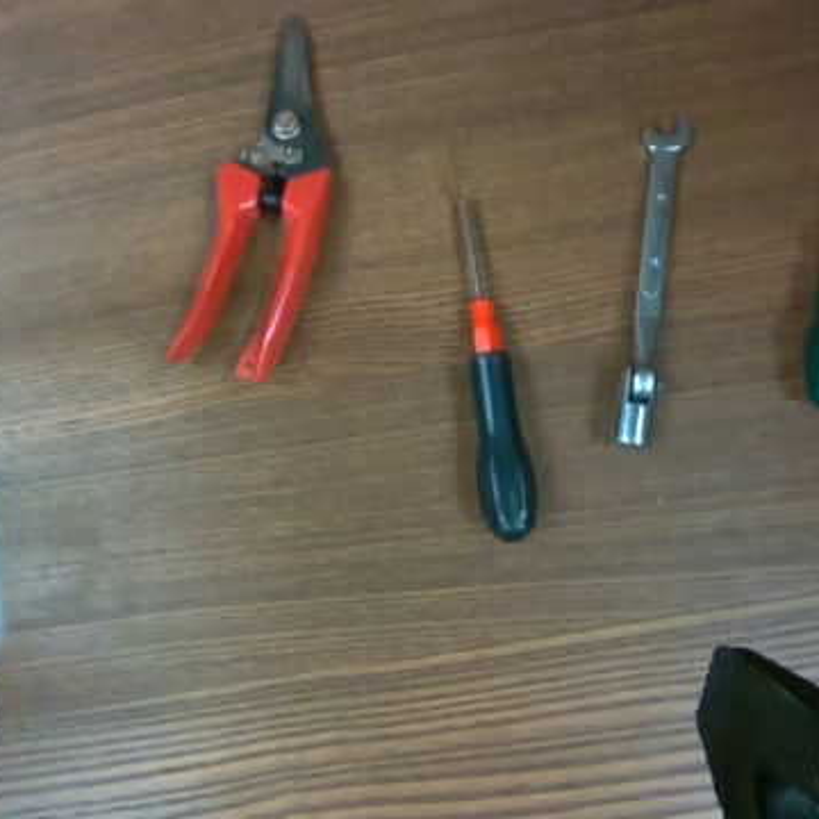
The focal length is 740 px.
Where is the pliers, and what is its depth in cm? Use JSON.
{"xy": [274, 180], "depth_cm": 33.0}
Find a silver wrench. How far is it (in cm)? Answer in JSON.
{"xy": [663, 146], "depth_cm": 32.0}
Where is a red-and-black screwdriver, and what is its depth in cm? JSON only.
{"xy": [508, 474], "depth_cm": 29.3}
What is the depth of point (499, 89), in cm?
33.5
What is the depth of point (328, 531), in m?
0.316
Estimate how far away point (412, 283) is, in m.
0.326
